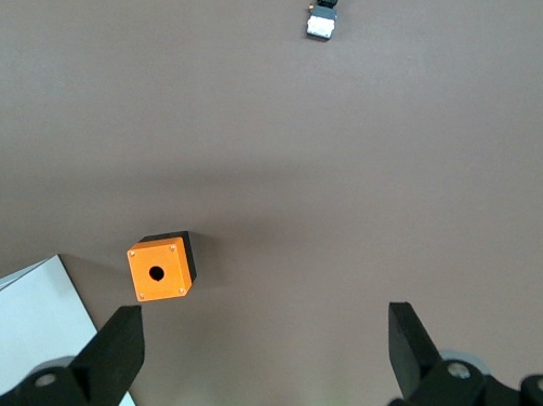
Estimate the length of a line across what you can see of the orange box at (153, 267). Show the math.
Physical span ≈ 8.7 cm
Edge pixels: (131, 272), (193, 260)
Apparent span = √((193 − 131)² + (272 − 260)²) = 63 px
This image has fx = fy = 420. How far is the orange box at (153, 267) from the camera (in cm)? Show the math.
Distance from the camera = focal length × physical span ÷ apparent span = 420 × 8.7 ÷ 63 = 58.0 cm
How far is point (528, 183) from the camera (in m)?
0.62
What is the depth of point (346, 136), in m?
0.62
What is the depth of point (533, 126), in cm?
60.8
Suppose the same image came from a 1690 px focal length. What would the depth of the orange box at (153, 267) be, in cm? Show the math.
Distance from the camera = focal length × physical span ÷ apparent span = 1690 × 8.7 ÷ 63 = 233.4 cm
